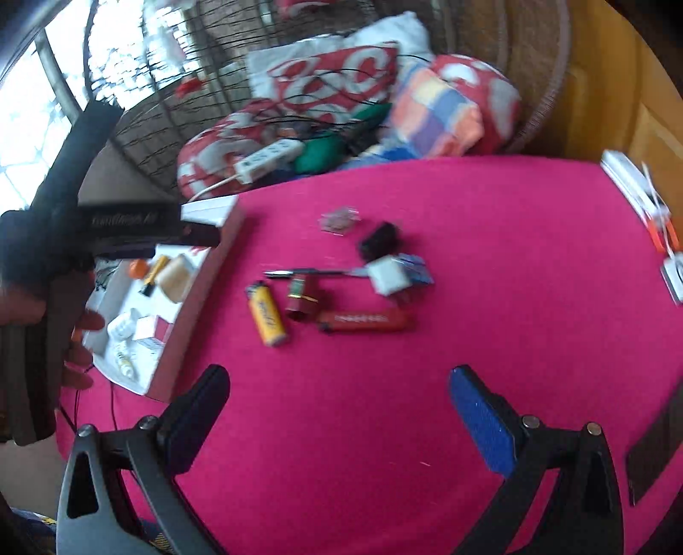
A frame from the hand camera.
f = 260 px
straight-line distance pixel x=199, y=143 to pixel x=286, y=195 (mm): 284
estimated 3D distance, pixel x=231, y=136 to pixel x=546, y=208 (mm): 604
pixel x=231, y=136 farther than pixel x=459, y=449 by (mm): 318
